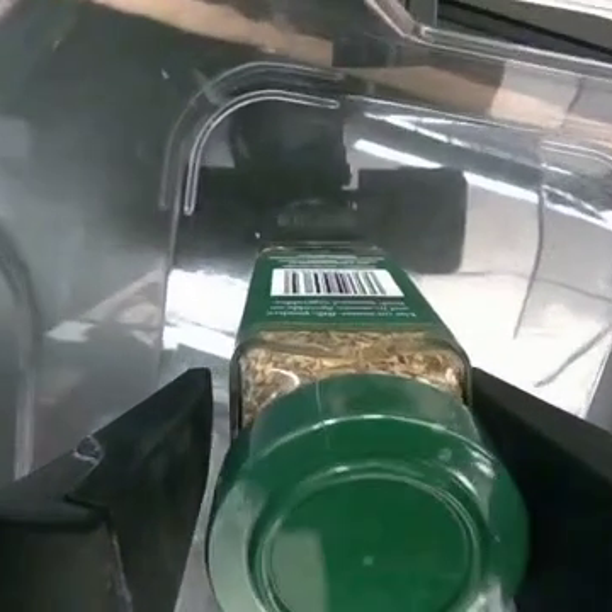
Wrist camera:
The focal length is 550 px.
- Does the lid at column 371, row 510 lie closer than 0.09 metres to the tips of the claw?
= yes
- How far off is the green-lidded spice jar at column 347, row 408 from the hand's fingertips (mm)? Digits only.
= 33
